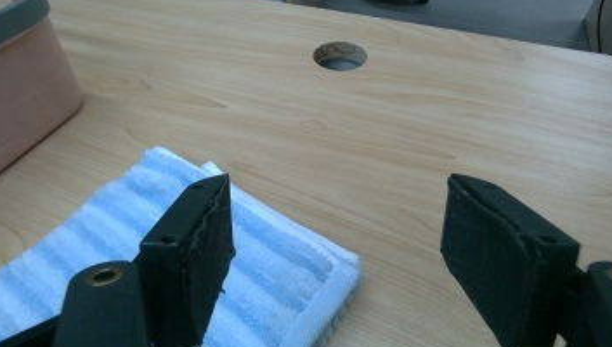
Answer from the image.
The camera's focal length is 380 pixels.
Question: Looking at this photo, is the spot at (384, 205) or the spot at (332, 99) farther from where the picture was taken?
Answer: the spot at (332, 99)

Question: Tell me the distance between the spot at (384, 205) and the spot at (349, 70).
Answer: 5.8 inches

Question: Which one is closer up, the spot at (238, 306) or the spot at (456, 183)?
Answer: the spot at (456, 183)

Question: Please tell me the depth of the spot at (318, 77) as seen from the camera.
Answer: 12.7 inches

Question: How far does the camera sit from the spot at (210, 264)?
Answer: 3.2 inches

